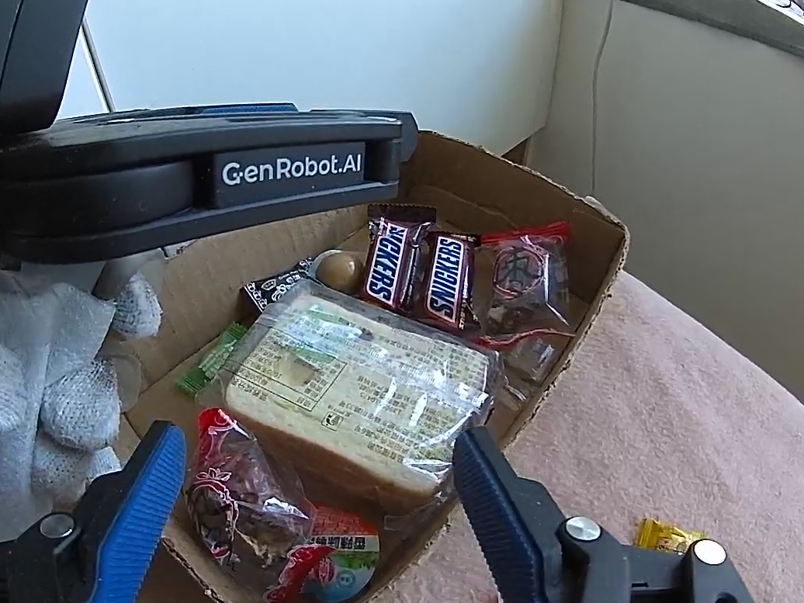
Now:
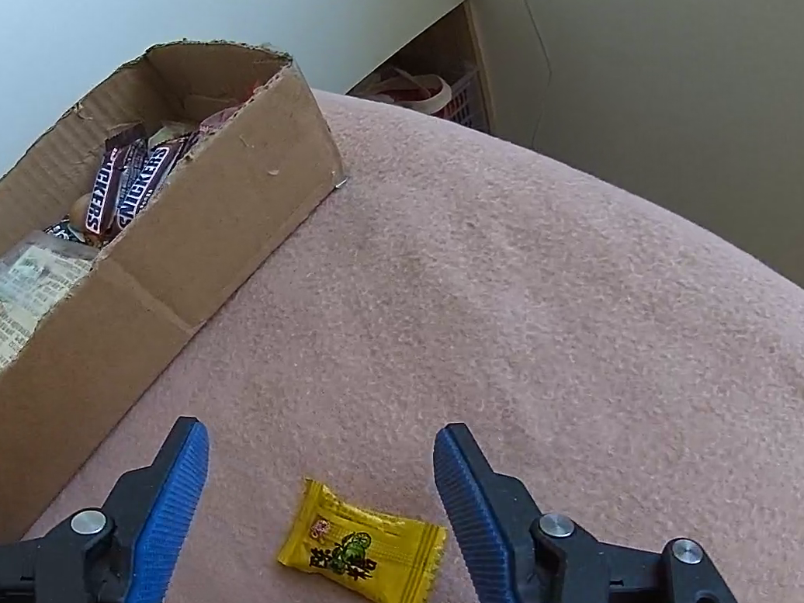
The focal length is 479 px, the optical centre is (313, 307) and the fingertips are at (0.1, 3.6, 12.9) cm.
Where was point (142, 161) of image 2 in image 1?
[432, 246]
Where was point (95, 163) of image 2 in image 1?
[342, 222]
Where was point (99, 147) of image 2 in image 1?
[354, 210]
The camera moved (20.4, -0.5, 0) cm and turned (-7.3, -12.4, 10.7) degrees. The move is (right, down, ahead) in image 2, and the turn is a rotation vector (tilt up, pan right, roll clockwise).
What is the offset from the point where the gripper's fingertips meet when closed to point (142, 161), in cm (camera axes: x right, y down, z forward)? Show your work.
In image 1: (432, 246)
Lens distortion: large, but it mostly cancels out here
Corrected for the turn = (432, 246) rotated by (7.3, 12.4, -10.7) degrees = (534, 141)
Shift in x = 534 - 142 = 392 px
Pixels from centre = 534 - 313 = 221 px
Depth = (focal length · move right - pixels from centre · move ahead) / shift = (479 · 20.4 - 221 · 0) / 392 = (9771.6 - 0) / 392 = 9771.6 / 392 = 24.9 cm
Right of the camera ≈ -9.7 cm
Down from the camera ≈ -8.2 cm
Offset = (right, down, depth) - fingertips = (-9.7, -8.2, 24.9) - (0.1, 3.6, 12.9) = (-9.8, -11.8, 12.0) cm
Between the fingers? no
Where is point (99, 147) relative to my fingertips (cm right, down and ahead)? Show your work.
In image 1: (354, 210)
Lens distortion: too large to triangulate
Estimated depth ≈ 27.6 cm
Right of the camera ≈ -13.9 cm
Down from the camera ≈ -10.4 cm
Offset = (right, down, depth) - fingertips = (-13.9, -10.4, 27.6) - (0.1, 3.6, 12.9) = (-14.0, -14.0, 14.7) cm
Between the fingers? no
